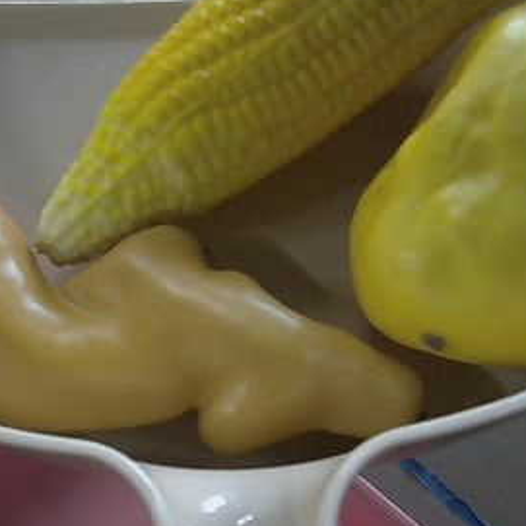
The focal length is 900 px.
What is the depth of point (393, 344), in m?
0.203
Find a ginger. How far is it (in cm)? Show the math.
Location: (150, 338)
Edges: (117, 427), (161, 226)
Span in pixels = √((161 - 117)² + (427 - 226)²) = 206 px
True span ≈ 4.4 cm
Distance = focal length · true span / span in pixels = 900 · 4.4 / 206 = 19.2 cm
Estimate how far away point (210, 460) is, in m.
0.183
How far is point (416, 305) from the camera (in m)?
0.179
